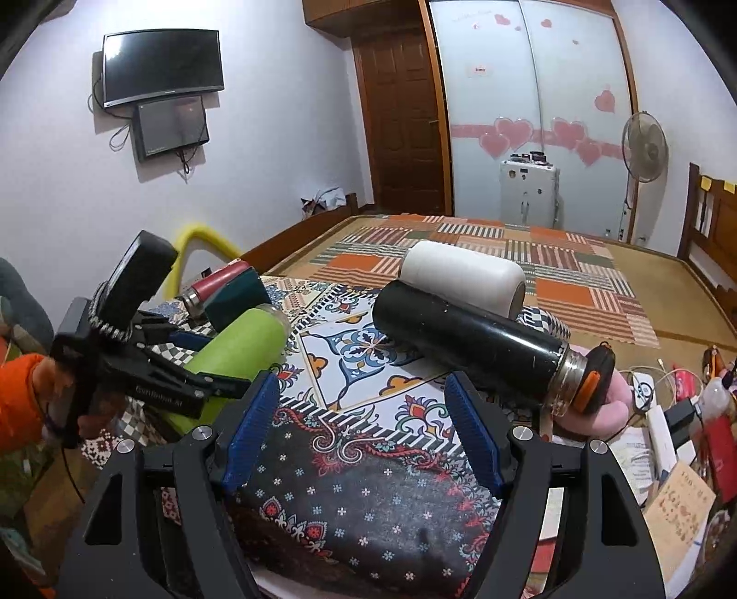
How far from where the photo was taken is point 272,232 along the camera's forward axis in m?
1.83

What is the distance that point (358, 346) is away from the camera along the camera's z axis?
1.036 feet

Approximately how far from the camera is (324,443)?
0.687 ft

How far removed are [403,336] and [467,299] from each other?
7.3cm

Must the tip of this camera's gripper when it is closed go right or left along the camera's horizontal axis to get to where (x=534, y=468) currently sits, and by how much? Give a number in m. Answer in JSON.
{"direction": "right", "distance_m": 0.046}

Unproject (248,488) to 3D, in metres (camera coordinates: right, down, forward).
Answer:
(-0.085, 0.138, 0.172)

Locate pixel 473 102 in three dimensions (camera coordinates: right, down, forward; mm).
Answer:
(799, -1445, 1518)

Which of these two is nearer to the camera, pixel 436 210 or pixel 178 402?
pixel 178 402

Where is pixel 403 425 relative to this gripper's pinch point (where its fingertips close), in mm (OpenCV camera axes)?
(34, 62, 89)

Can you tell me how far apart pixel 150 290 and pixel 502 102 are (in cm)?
219.8

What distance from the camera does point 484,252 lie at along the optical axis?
0.93 m

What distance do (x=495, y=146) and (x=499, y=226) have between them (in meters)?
0.97

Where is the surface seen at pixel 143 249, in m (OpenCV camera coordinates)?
(-0.133, -0.035, 0.135)

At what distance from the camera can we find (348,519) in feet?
0.49

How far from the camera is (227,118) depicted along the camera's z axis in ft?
4.15

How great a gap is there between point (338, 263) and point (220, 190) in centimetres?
94.9

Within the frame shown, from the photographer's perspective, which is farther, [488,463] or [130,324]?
[130,324]

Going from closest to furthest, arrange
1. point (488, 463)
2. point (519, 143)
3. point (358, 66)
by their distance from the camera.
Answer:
point (488, 463)
point (519, 143)
point (358, 66)

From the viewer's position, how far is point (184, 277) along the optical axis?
1.28m

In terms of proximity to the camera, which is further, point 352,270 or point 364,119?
point 364,119

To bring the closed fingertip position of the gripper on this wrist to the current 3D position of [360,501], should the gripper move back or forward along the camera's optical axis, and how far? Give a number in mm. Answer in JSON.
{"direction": "forward", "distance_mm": 33}

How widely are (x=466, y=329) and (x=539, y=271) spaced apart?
73.7cm

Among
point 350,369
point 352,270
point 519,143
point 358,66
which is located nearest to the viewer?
point 350,369

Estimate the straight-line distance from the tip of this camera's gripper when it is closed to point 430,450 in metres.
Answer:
0.11

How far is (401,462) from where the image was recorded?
7.38 inches

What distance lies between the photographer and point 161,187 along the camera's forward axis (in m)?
1.04

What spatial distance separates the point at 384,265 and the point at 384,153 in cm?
219.5
